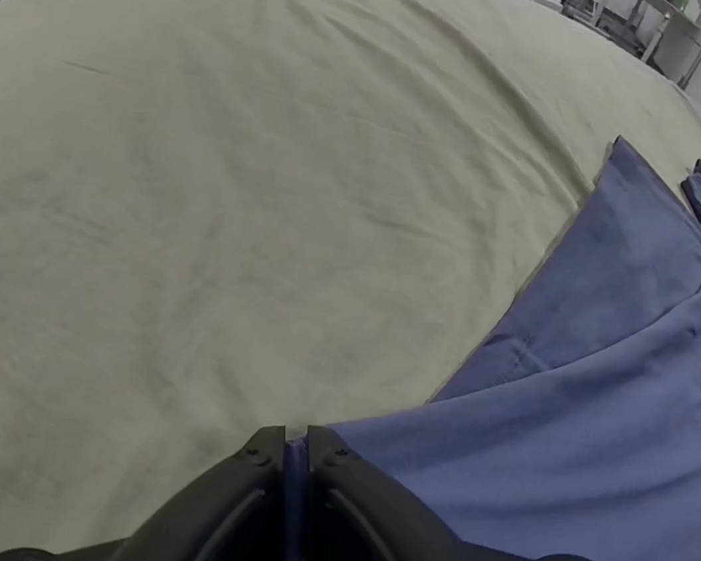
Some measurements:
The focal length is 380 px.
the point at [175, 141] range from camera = 19.8 cm.
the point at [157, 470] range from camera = 11.4 cm.
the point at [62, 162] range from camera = 17.6 cm.
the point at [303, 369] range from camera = 14.6 cm.
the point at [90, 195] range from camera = 16.8 cm.
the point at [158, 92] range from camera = 22.2 cm.
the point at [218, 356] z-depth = 14.2 cm.
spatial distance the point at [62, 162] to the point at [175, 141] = 7.5 cm.
